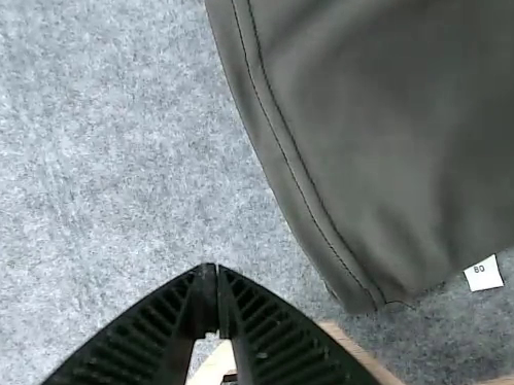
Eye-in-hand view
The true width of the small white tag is 0.015 m.
